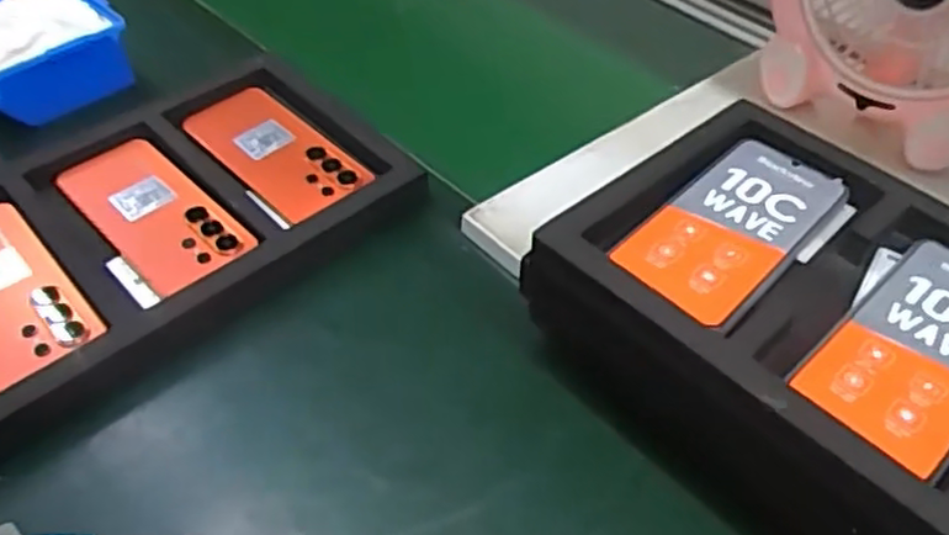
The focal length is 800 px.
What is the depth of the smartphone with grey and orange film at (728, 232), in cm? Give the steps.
Opposite edges: (659, 294), (796, 161)
Actual size parallel to the image plane ≈ 11.6 cm
Size in the image = √((796 − 659)² + (294 − 161)²) = 191 px
Distance from the camera = focal length × actual size ÷ size in the image = 800 × 11.6 ÷ 191 = 48.6 cm
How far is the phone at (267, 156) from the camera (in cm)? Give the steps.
Opposite edges: (183, 123), (374, 177)
Actual size parallel to the image plane ≈ 16.2 cm
Size in the image = √((374 − 183)² + (177 − 123)²) = 198 px
Distance from the camera = focal length × actual size ÷ size in the image = 800 × 16.2 ÷ 198 = 65.5 cm
